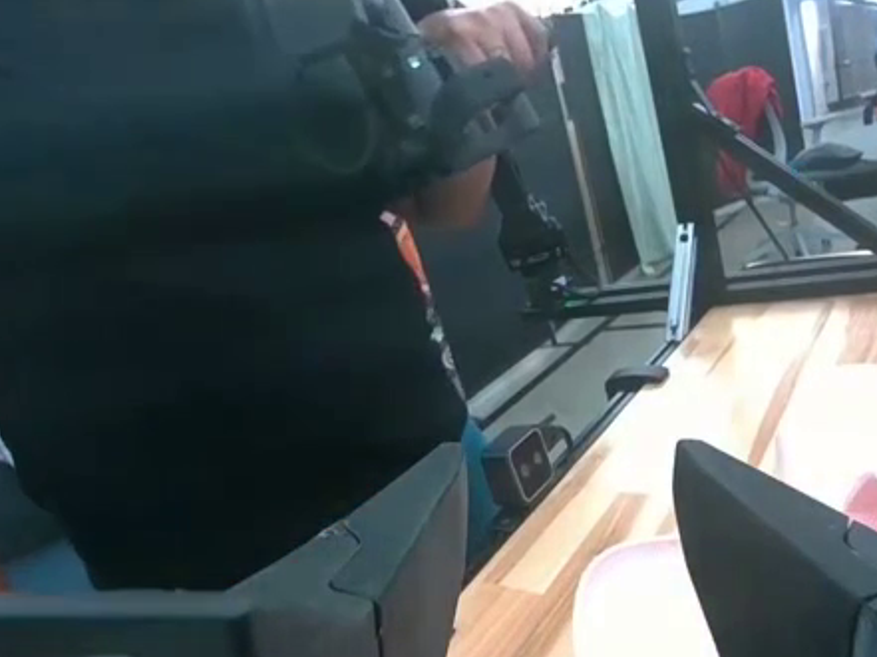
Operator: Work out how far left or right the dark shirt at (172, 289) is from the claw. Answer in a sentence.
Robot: Measured left/right from the fingertips, the dark shirt at (172, 289) sits 0.238m left.
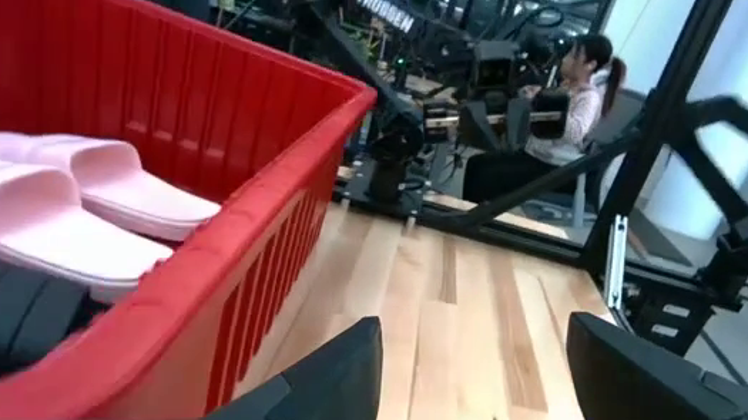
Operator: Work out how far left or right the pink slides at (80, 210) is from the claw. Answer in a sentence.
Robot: Measured left/right from the fingertips, the pink slides at (80, 210) sits 0.331m left.
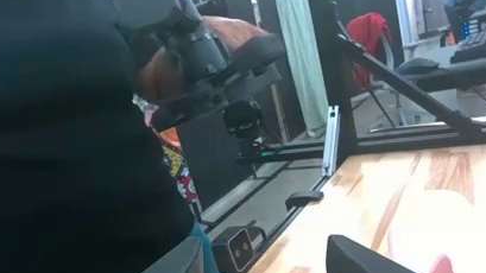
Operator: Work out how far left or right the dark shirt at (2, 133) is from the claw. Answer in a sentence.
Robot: Measured left/right from the fingertips, the dark shirt at (2, 133) sits 0.228m left.
